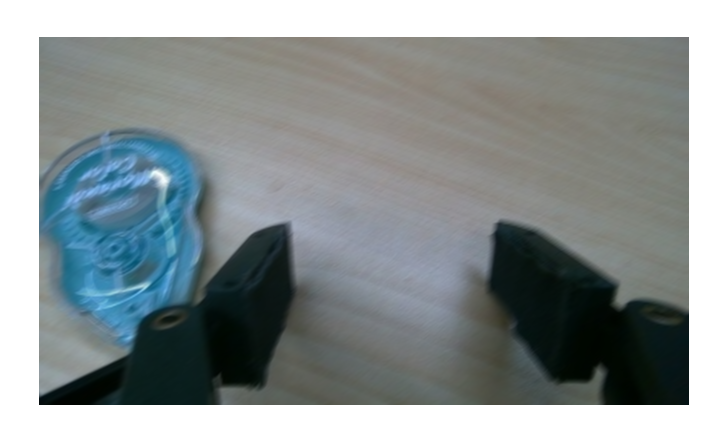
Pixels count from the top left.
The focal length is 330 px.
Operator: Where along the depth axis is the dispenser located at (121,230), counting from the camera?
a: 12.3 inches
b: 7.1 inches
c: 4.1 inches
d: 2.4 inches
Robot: c: 4.1 inches
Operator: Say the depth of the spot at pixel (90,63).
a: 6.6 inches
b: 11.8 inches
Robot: a: 6.6 inches
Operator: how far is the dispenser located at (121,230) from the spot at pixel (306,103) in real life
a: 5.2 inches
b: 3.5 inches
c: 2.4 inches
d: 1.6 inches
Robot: b: 3.5 inches
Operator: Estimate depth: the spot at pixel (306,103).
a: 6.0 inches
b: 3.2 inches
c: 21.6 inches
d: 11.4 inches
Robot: a: 6.0 inches
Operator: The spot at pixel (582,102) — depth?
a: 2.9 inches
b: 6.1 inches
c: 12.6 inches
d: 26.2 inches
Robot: b: 6.1 inches
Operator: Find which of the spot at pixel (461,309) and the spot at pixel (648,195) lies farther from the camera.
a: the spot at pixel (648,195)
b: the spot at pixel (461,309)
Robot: a: the spot at pixel (648,195)
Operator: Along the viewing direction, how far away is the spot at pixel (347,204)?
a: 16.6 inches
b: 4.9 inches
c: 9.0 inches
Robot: b: 4.9 inches
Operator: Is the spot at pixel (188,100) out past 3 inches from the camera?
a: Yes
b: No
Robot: a: Yes
